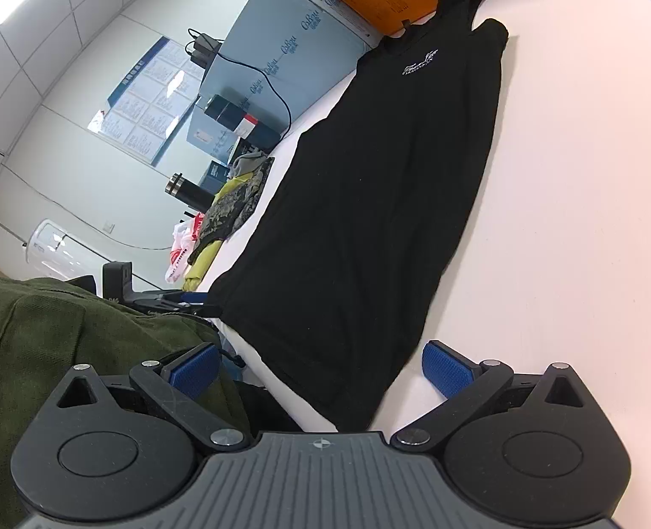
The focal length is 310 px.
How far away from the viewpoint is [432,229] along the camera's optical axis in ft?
0.657

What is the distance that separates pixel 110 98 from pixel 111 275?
2847 millimetres

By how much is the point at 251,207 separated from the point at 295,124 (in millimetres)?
303

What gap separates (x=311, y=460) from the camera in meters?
0.050

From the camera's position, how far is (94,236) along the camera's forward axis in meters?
2.158

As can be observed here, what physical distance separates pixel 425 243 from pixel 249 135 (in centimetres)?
77.0

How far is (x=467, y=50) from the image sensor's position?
25.5cm

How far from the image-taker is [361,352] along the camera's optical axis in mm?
196

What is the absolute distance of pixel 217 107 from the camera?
30.26 inches

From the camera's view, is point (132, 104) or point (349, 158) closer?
point (349, 158)

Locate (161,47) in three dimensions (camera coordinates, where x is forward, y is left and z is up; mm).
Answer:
(2254, 1583, 2141)

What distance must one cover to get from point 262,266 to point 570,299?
36.2 cm

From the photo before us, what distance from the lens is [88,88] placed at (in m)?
1.963

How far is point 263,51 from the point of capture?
2.034ft

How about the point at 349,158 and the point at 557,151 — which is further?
the point at 349,158

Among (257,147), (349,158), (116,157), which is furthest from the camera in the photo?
(116,157)

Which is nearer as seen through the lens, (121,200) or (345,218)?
(345,218)

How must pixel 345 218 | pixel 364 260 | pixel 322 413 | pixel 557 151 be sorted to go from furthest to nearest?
pixel 345 218
pixel 364 260
pixel 322 413
pixel 557 151

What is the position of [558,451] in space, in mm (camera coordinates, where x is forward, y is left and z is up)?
(42, -48, -37)

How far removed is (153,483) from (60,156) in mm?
3126

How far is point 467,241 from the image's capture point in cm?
17.6

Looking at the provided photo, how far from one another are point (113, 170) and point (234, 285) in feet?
8.428

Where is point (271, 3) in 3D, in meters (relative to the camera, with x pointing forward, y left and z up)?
(0.486, 0.106, 0.545)
